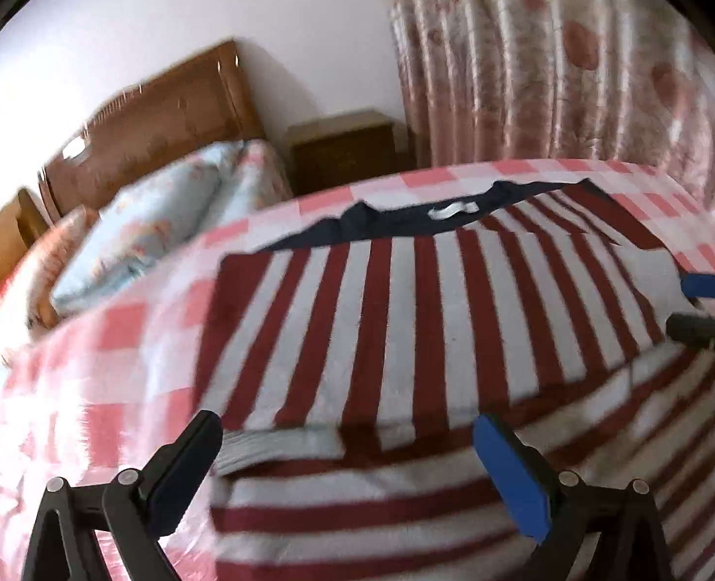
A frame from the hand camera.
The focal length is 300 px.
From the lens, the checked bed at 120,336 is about 22 centimetres away.
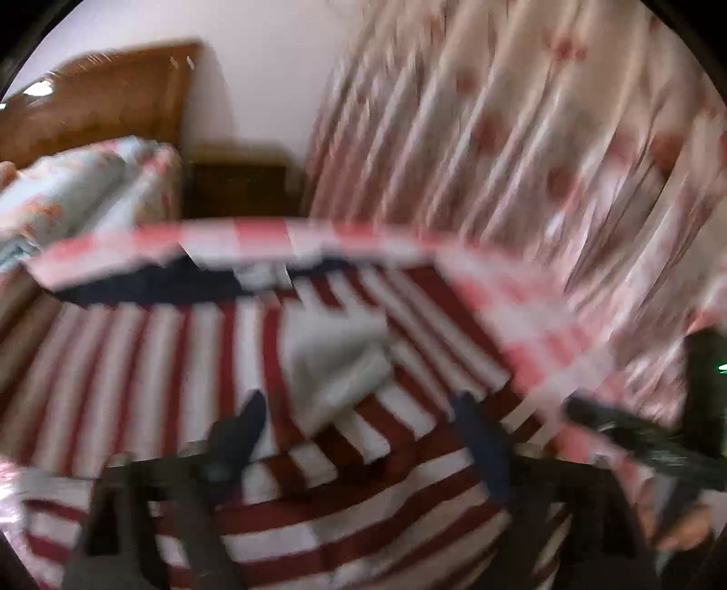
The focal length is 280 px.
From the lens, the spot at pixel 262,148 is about 118 centimetres away.
